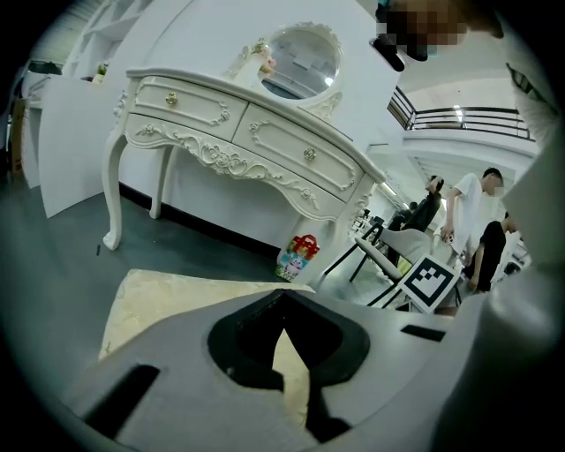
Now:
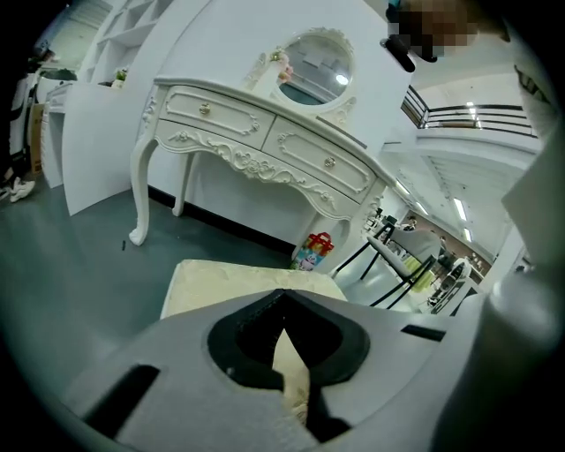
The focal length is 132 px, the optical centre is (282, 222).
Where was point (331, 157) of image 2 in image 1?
[311, 148]
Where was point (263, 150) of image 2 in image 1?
[234, 142]
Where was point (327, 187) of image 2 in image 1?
[307, 183]
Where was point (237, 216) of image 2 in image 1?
[216, 218]
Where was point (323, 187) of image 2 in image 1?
[303, 183]
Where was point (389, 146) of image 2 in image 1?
[376, 147]
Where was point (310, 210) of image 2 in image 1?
[292, 211]
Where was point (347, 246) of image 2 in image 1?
[334, 248]
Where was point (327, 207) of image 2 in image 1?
[309, 207]
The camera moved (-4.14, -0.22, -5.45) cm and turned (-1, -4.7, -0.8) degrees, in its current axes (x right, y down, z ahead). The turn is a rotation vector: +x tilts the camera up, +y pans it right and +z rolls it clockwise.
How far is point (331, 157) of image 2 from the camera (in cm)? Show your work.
Same point in image 1: (311, 148)
Lens distortion: too large to triangulate
Estimated depth ≈ 35.9 cm
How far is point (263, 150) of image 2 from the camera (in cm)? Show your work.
Same point in image 1: (234, 142)
Lens distortion: too large to triangulate
Estimated depth ≈ 36.9 cm
